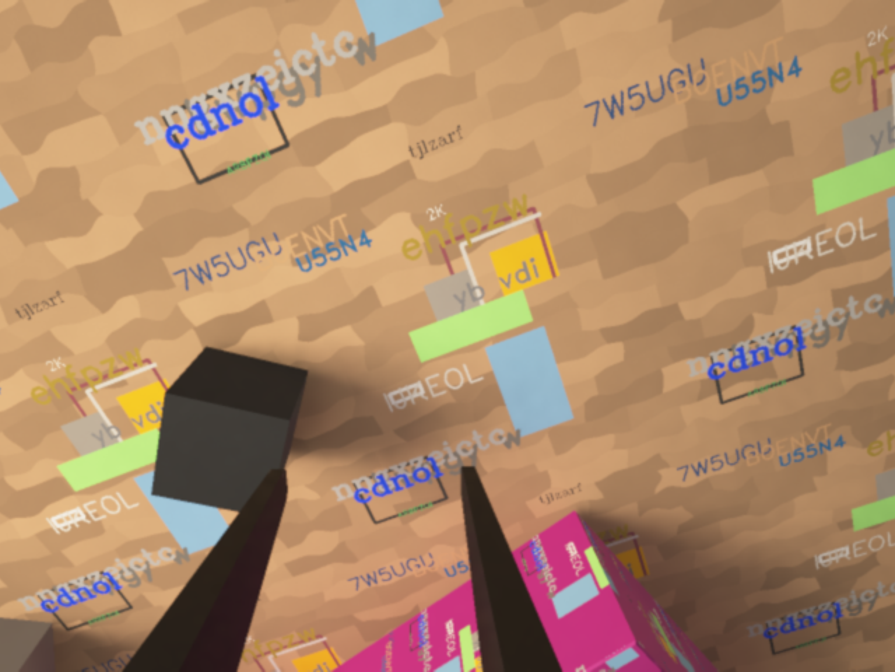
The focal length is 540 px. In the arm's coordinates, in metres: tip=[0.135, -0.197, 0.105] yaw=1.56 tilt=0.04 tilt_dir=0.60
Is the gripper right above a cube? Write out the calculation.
Cube: at (225, 427)
Spot straight below the gripper: (383, 336)
Error right in the picture ≈ -0.055 m
Error up in the picture ≈ -0.017 m
Picture right, in the arm's axes = (cos(yaw), sin(yaw)) = (cos(1.56), sin(1.56)) = (0.011, 1.000)
Picture up, in the arm's axes = (-sin(yaw), cos(yaw)) = (-1.000, 0.011)
Move = error right * picture right + error up * picture up = -0.055 * (0.011, 1.000) + (-0.017) * (-1.000, 0.011) = (0.016, -0.055) m
Target = tip + move = (0.135, -0.197) + (0.016, -0.055) = (0.151, -0.252) m
Distance to move = sqrt(0.016^2 + (-0.055)^2) = 0.057 m
Lined up (within 0.02 m)? 0.057 >= 0.02, so no
